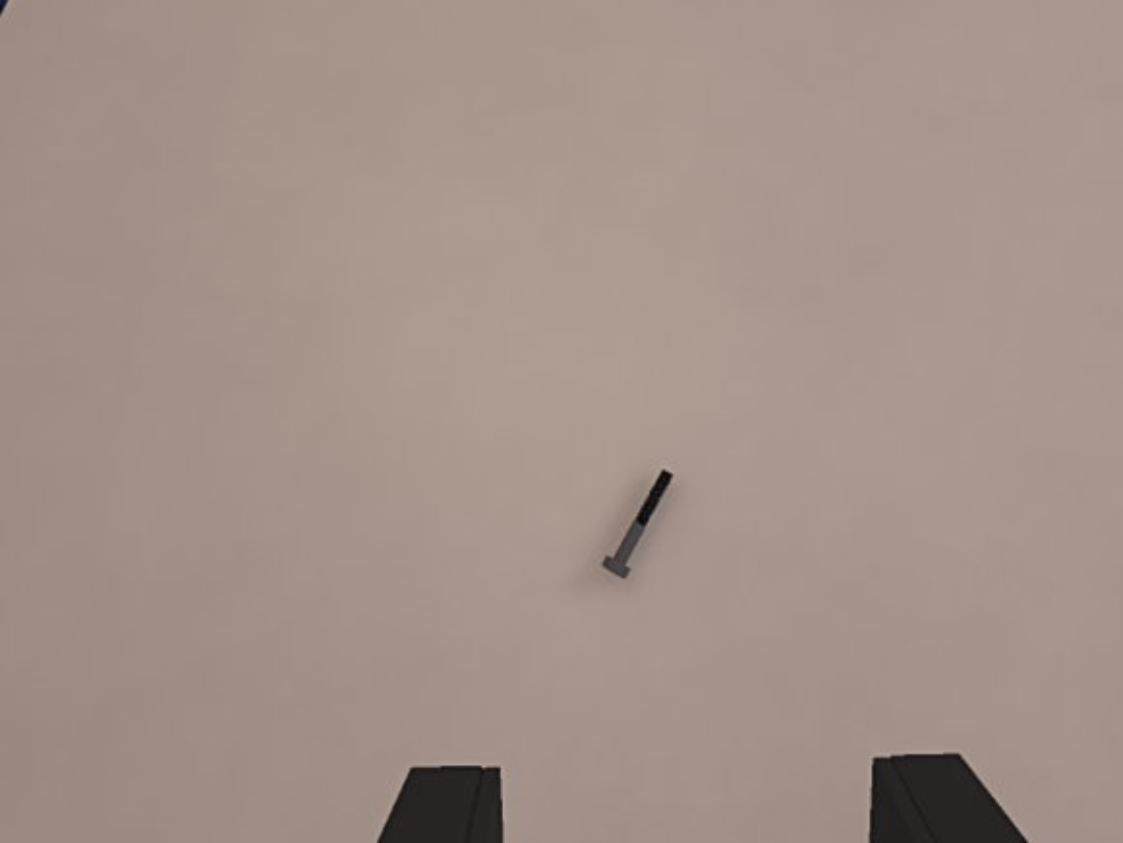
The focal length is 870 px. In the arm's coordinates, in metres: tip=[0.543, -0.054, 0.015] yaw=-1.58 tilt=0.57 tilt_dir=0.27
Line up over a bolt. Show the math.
Bolt: pixel (636, 526)
Spot straight below the gripper: (727, 759)
Offset right in the image ≈ -0.021 m
Offset up in the image ≈ 0.059 m
Image right, in the arm's axes = (cos(yaw), sin(yaw)) = (cos(-1.58), sin(-1.58)) = (-0.009, -1.000)
Image up, in the arm's axes = (-sin(yaw), cos(yaw)) = (1.000, -0.009)
Move = offset right × image right + offset up × image up = -0.021 × (-0.009, -1.000) + 0.059 × (1.000, -0.009) = (0.059, 0.020) m
New position = tip + move = (0.543, -0.054) + (0.059, 0.020) = (0.602, -0.034) m
Length of the move = √(0.059² + 0.020²) = 0.062 m
Lined up already (within 0.02 m)? 0.062 ≥ 0.02, so no
